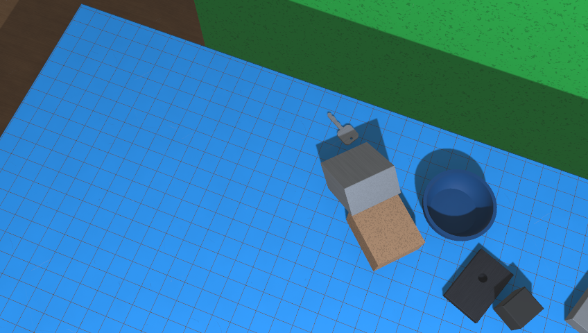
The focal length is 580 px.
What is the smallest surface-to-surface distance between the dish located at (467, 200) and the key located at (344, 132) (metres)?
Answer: 0.122 metres.
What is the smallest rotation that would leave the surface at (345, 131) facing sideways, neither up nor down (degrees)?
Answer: 89°.
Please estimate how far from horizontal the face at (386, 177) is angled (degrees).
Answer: 49°.
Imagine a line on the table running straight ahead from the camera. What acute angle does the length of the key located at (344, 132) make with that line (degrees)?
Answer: 41°.
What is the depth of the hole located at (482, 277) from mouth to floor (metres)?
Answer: 0.008 metres.
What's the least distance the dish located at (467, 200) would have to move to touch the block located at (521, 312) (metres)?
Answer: 0.081 metres.
